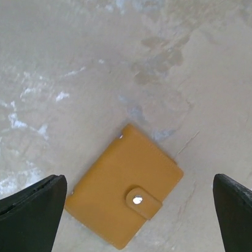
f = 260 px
How wide is the wallet seen at (140,189) where the fingers would close on it? No need to be exact. Use a full sentence.
The real-world width of the wallet seen at (140,189) is close to 10 centimetres.

Find the distance between the wallet seen at (140,189) and the camera. No need to be exact. Use a full sentence.
The estimated depth of the wallet seen at (140,189) from the camera is 26 centimetres.

